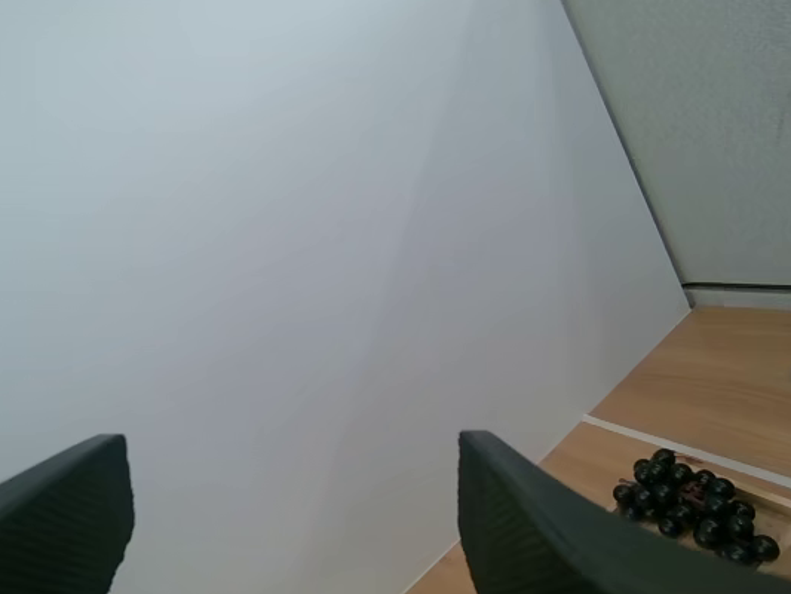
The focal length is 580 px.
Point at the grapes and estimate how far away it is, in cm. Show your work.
Location: (693, 508)
Edges: (690, 536), (718, 475)
Apparent span = √((718 - 690)² + (536 - 475)²) = 67 px
Real span ≈ 6.5 cm
Distance = focal length × real span / apparent span = 580 × 6.5 / 67 = 56.3 cm
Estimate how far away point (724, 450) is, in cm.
62.6
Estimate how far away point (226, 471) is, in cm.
59.1
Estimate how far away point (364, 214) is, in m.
0.632
